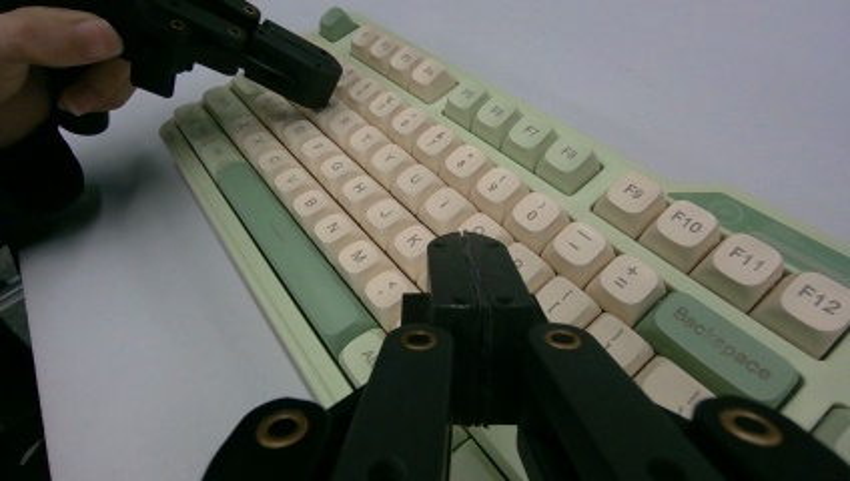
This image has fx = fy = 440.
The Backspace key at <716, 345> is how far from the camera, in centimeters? Approx. 11.5 centimeters.
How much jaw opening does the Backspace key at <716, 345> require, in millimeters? Approx. 17 millimeters.
